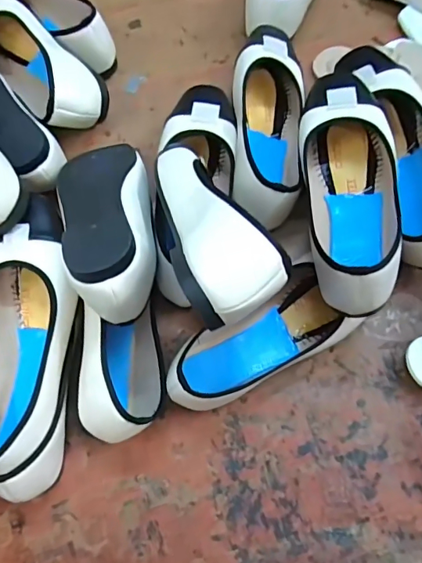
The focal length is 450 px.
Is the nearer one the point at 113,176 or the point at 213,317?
the point at 213,317

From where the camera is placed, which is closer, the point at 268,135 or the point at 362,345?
the point at 362,345

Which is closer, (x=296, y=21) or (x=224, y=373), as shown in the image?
(x=224, y=373)

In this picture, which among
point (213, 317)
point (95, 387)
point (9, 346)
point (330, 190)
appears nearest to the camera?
point (213, 317)

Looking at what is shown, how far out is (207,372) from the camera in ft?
1.396

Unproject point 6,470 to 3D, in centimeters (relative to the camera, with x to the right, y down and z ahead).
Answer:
(-16.1, 14.9, 33.7)

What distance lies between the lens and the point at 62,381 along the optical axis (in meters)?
0.389

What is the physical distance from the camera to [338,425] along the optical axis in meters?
0.415

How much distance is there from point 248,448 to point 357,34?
0.520m

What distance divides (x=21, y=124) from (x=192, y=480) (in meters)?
0.392

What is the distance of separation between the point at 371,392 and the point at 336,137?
256 mm

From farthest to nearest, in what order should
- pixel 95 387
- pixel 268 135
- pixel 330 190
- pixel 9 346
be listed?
pixel 268 135 → pixel 330 190 → pixel 9 346 → pixel 95 387

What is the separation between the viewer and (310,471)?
1.314ft

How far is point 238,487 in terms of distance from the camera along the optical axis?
1.300 ft

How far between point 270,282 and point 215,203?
0.070 m

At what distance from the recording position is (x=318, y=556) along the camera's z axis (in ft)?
1.228

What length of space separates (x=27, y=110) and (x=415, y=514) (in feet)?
1.814

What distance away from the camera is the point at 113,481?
1.296 ft

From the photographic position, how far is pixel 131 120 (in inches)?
21.69

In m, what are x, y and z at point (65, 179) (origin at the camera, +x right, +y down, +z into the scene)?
(-0.137, -0.094, 0.428)

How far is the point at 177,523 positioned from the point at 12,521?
152mm

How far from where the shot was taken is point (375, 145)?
458 millimetres

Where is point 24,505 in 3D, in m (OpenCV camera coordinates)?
(-0.172, 0.207, 0.393)
